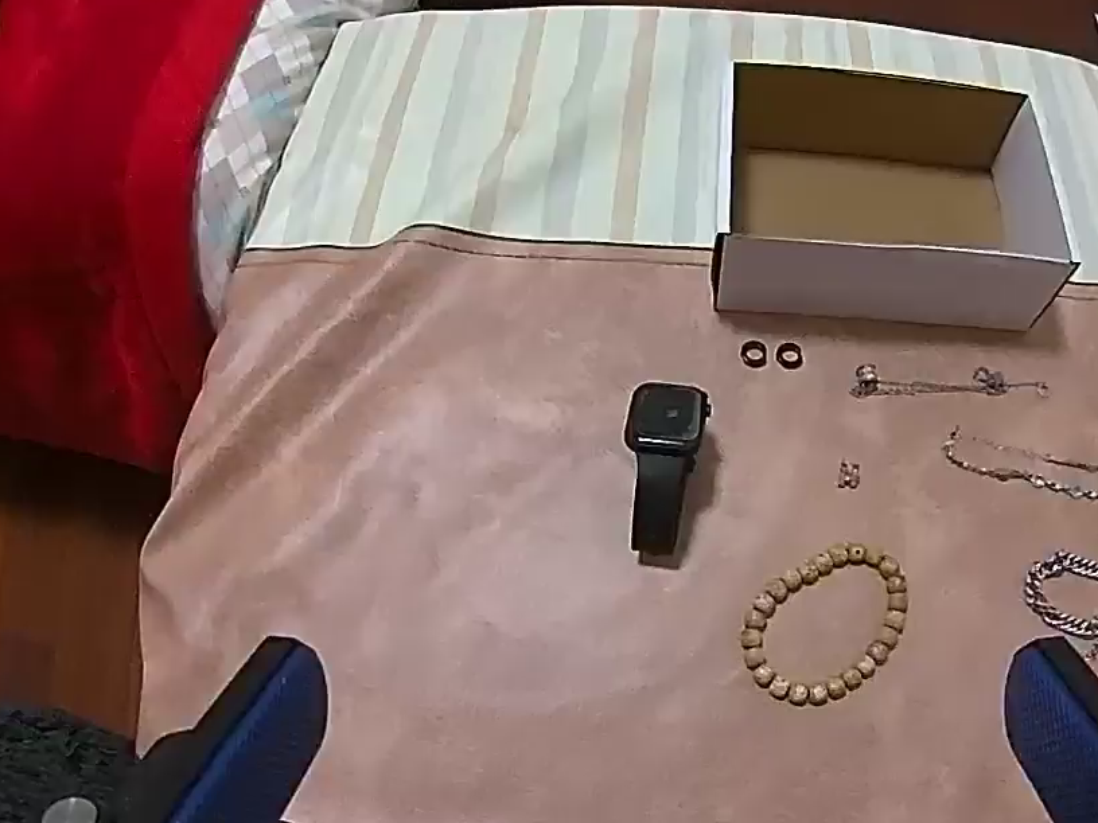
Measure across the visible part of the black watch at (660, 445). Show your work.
Physical span ≈ 7.7 cm
Edges: (635, 552), (675, 384)
Span in the image = √((675 − 635)² + (552 − 384)²) = 173 px
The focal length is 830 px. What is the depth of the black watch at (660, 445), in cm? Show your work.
Depth = focal length × physical span / span in the image = 830 × 7.7 / 173 = 36.9 cm
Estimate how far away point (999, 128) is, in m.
0.44
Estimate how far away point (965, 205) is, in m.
0.46
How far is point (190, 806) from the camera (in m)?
0.07
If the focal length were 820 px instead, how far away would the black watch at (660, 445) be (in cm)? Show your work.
Depth = focal length × physical span / span in the image = 820 × 7.7 / 173 = 36.5 cm
